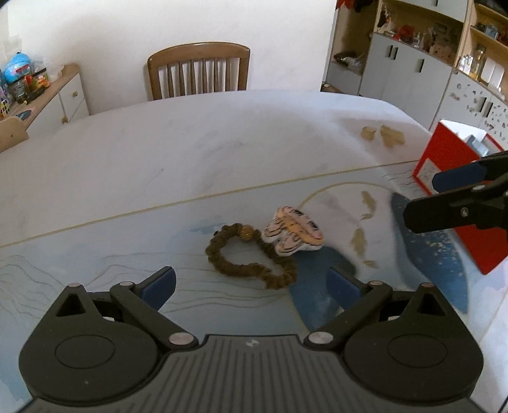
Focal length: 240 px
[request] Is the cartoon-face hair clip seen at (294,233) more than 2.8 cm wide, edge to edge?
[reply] yep
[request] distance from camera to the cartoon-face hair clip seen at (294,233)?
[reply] around 19.6 cm
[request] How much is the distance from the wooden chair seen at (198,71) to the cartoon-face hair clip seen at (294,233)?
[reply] around 103.7 cm
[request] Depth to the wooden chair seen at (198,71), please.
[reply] around 94.3 cm
